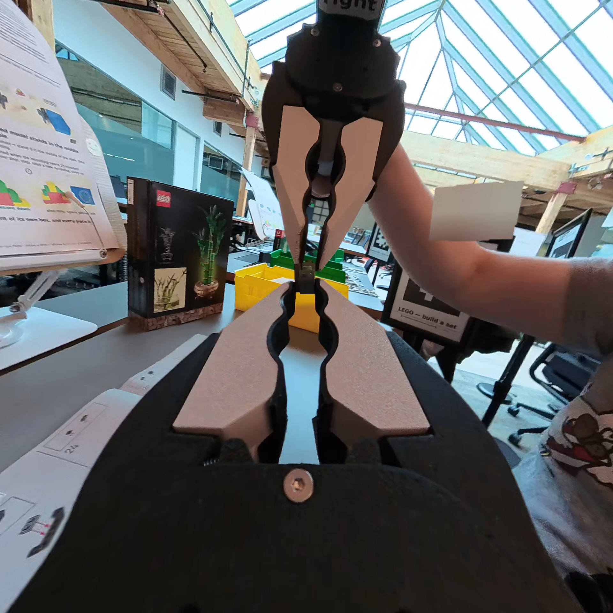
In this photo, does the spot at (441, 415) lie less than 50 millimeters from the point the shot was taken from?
no

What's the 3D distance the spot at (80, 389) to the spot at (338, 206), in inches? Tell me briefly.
The real-world distance between the spot at (80, 389) and the spot at (338, 206) is approximately 14.8 inches.

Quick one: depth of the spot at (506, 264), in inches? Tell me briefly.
From the lens, the spot at (506, 264) is about 13.5 inches away.

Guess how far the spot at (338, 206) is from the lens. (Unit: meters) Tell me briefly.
The spot at (338, 206) sits 0.155 meters from the camera.

